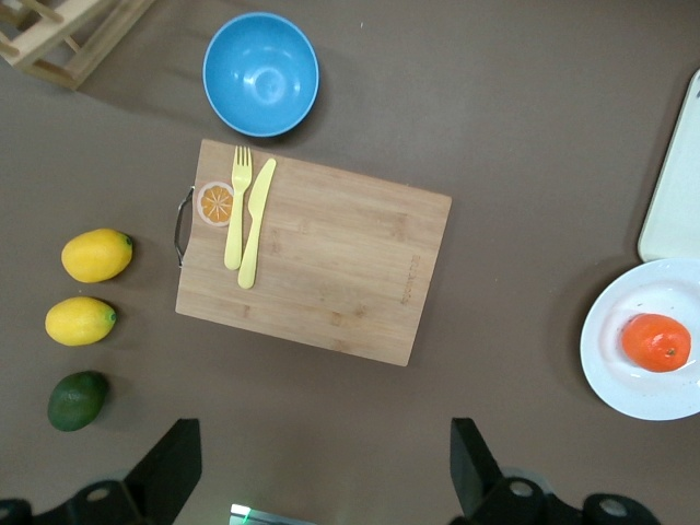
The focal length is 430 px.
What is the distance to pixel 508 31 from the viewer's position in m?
0.514

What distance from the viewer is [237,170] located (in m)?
0.537

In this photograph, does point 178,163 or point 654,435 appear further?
point 654,435

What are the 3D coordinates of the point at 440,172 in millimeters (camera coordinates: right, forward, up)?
(112, 547, 123)

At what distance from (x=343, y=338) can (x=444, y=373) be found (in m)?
0.152

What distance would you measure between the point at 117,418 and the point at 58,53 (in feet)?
1.657

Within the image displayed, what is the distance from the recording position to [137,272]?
584mm

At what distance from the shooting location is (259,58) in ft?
1.682

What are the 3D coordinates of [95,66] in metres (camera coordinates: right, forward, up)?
(-0.328, 0.535, 0.256)

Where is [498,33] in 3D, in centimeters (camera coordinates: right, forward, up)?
(17.7, 51.5, 28.7)

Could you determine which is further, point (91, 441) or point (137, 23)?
point (91, 441)

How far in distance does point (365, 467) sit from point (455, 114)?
1.675 ft

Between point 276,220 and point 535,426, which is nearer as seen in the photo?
point 276,220

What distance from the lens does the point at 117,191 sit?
1.854 ft

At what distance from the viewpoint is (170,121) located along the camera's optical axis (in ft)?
1.793

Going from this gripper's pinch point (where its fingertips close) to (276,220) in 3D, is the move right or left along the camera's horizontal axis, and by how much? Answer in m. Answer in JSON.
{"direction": "left", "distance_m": 0.090}

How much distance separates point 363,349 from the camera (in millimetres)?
577

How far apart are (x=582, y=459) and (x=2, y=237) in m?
0.881

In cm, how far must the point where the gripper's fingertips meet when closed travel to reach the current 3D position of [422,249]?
40.7

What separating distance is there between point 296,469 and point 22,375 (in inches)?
16.81

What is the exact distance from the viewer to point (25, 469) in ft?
2.115

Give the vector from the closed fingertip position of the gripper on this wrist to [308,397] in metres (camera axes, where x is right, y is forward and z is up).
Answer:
(-0.053, 0.444, -0.125)

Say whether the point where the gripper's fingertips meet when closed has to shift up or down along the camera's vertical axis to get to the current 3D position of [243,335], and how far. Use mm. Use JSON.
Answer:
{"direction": "down", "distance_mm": 33}

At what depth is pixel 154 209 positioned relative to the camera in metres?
0.568

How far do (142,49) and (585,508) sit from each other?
0.634 m
